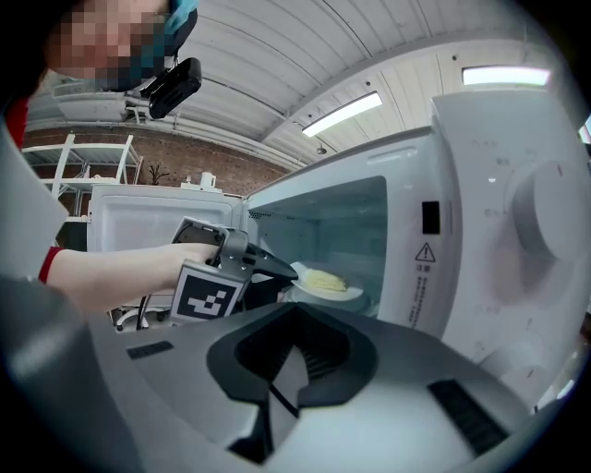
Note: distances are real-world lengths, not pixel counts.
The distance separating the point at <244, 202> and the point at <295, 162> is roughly 2.77 m.
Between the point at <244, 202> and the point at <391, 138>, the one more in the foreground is the point at <391, 138>.
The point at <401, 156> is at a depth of 0.08 m.
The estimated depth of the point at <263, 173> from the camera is 2.66 m.
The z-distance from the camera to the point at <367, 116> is 1.63 m.
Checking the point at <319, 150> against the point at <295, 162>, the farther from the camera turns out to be the point at <295, 162>.
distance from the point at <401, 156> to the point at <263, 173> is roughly 2.93 m
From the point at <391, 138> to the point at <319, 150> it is 2.54 m.
